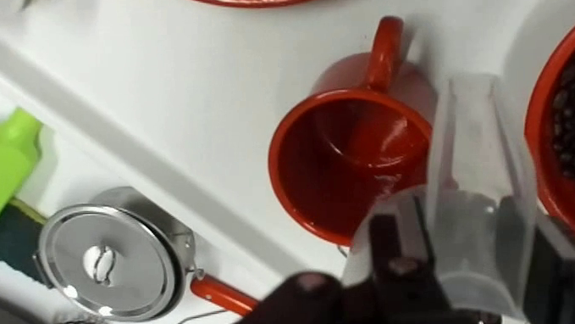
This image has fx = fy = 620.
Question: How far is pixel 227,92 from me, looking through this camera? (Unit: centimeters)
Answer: 40.2 centimeters or so.

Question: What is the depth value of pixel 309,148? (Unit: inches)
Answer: About 14.3 inches from the camera.

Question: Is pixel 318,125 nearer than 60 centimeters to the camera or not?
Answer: yes

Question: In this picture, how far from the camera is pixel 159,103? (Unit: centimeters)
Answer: Roughly 41.8 centimeters.

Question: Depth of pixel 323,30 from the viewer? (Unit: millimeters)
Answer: I'd say 369 millimeters.

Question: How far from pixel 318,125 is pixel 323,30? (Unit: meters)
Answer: I'd say 0.056 meters.

